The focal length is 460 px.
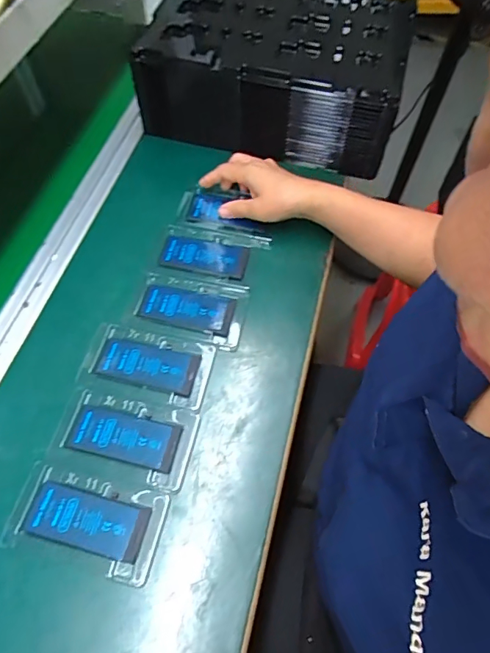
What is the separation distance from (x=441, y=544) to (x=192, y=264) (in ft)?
1.290

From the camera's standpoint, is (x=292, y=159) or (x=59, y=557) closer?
(x=59, y=557)

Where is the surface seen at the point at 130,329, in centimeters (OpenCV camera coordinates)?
(-12.3, 0.3, 49.1)

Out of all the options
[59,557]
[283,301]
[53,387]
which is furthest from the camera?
[283,301]

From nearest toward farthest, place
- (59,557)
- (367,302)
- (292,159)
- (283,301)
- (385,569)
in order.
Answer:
(385,569) → (59,557) → (283,301) → (292,159) → (367,302)

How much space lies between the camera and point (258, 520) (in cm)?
41.1

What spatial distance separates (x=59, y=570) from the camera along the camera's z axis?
387mm

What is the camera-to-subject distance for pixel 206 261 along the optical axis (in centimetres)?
54.0

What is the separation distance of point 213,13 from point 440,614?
2.249 feet

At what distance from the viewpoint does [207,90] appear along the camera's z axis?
0.563m

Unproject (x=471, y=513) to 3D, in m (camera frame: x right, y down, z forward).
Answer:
(0.088, 0.073, 0.178)

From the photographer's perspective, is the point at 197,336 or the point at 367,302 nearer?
the point at 197,336

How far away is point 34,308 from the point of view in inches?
20.70

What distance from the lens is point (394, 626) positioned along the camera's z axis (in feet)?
0.741

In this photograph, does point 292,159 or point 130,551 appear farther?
point 292,159

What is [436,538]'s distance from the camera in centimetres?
22.9

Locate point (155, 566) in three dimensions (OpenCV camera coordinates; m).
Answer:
(-0.075, 0.201, 0.388)

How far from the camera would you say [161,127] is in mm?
624

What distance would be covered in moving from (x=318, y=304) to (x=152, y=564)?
1.002 feet

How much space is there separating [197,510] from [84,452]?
118 mm

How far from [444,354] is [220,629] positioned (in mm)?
280

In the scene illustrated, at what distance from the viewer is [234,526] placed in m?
0.408

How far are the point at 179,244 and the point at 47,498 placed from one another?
0.302 meters
